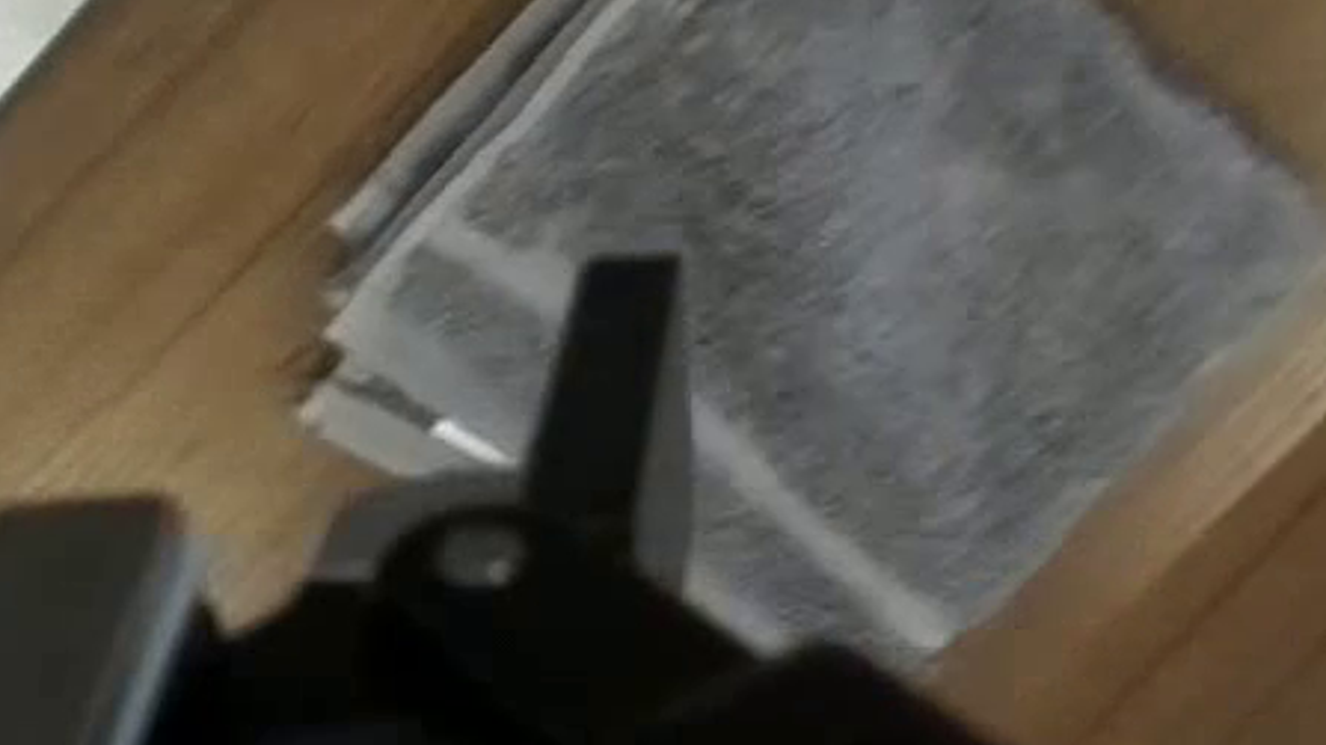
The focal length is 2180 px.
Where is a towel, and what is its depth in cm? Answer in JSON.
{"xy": [808, 93], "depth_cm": 44.8}
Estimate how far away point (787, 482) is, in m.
0.483
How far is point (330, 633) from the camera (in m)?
0.114
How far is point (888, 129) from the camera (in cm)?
45.7
